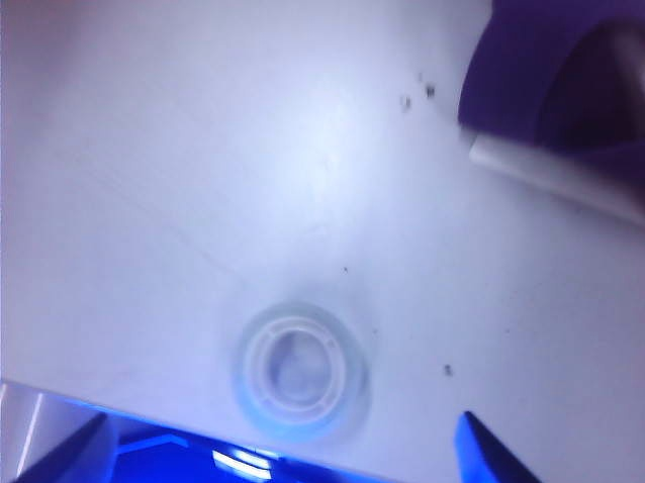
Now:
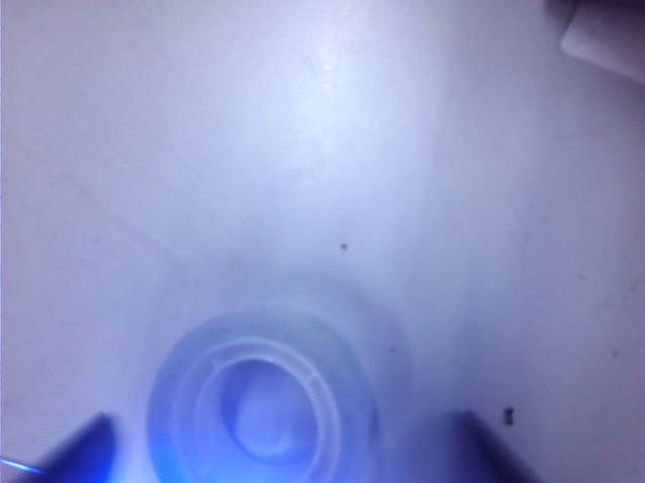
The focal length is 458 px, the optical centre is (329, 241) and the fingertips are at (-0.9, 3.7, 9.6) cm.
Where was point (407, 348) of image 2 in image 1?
[383, 329]
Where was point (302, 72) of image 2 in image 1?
[316, 163]
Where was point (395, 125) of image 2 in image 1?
[372, 198]
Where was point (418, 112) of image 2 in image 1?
[386, 191]
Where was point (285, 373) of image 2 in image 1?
[312, 338]
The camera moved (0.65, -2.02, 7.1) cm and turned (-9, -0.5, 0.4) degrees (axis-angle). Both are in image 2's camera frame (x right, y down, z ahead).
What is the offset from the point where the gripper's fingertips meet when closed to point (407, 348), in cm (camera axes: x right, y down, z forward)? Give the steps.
In image 1: (383, 329)
Lens distortion: small
With the camera's turn undone = (383, 329) rotated by (9, 0.5, -0.4) degrees = (386, 256)
Parallax in y = 256 - 348 = -92 px
Pixels from centre = 256 - 241 = 15 px
Depth = (focal length * move down - pixels from centre * move ahead) / parallax = (458 * (-2.02) - 15 * 7.1) / (-92) = (-925.16 - 106.5) / (-92) = -1031.66 / (-92) = 11.2 cm
Right of the camera = (x - centre x) * depth / focal length = (407 - 329) * 11.2 / 458 = 1.9 cm
Down from the camera = (y - centre y) * depth / focal length = (348 - 241) * 11.2 / 458 = 2.6 cm
From the fingertips = (right, down, depth) - fingertips = (1.9, 2.6, 11.2) - (-0.9, 3.7, 9.6) = (2.8, -1.1, 1.6) cm
Between the fingers? no
